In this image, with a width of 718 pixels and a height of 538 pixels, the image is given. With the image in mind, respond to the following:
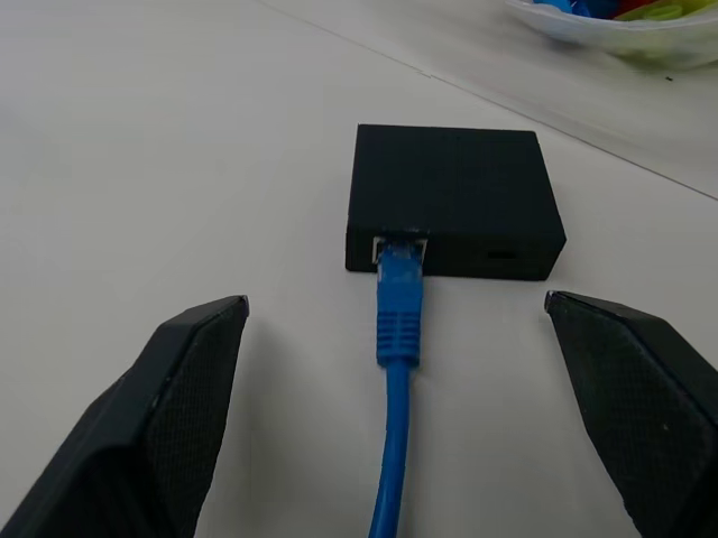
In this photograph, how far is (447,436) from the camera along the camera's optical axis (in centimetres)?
9.3

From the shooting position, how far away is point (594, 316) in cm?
8.2

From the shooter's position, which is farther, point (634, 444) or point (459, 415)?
point (459, 415)

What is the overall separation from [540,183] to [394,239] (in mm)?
45

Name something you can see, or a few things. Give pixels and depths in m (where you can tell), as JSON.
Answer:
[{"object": "small matte black square box", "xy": [451, 201], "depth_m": 0.116}, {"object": "thin bright blue ethernet cable", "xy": [398, 371]}]

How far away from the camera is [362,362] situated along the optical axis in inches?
4.18

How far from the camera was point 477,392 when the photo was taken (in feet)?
0.327

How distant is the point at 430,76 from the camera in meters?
0.203

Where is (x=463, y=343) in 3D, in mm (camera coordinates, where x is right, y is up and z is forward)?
(27, -19, 109)

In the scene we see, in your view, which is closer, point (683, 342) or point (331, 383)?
point (683, 342)

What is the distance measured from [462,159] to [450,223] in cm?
2.7

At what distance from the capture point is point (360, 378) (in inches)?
4.07

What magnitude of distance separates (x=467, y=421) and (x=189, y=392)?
0.191 feet

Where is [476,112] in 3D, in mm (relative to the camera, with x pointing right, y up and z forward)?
(51, 65, 183)

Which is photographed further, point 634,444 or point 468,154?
point 468,154

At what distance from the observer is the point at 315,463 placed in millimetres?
91

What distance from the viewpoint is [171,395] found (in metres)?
0.063

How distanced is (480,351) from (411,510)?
1.58 inches
